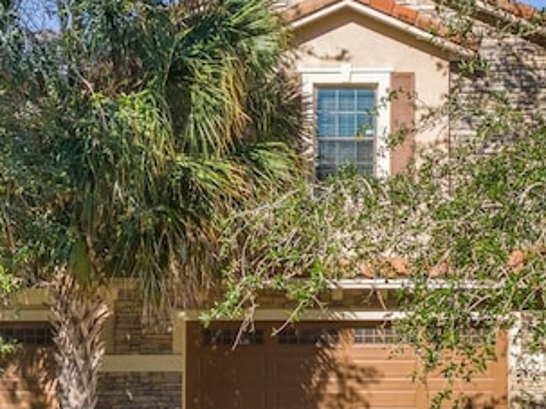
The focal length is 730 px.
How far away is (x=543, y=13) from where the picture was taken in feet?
27.2

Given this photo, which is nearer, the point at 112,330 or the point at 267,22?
the point at 267,22

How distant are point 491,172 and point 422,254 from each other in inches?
38.4

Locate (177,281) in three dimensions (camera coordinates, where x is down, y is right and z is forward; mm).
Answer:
(904, -1091, 8494)

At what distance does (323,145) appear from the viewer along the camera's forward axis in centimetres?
1141

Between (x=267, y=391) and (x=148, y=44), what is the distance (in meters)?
5.73

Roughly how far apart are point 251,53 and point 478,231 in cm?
436

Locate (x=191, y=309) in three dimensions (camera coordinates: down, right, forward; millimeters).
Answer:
(1547, -1181, 10765)

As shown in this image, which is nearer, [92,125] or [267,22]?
[92,125]

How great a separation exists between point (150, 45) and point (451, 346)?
4.86m

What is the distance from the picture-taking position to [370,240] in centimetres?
729

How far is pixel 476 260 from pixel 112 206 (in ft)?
13.0

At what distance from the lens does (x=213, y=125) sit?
338 inches

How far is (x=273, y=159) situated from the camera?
29.9ft

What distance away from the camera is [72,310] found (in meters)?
9.29

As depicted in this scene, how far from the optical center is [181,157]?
326 inches

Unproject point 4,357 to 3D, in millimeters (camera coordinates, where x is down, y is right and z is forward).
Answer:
(2449, -4234, 11805)

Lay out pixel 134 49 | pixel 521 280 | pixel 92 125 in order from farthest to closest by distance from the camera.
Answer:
1. pixel 134 49
2. pixel 92 125
3. pixel 521 280

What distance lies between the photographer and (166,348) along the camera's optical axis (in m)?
11.3

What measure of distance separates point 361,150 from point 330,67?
1361 mm

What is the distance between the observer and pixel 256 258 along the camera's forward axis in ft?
27.9

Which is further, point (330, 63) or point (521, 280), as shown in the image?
point (330, 63)

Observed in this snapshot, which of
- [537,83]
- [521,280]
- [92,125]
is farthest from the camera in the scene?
[537,83]
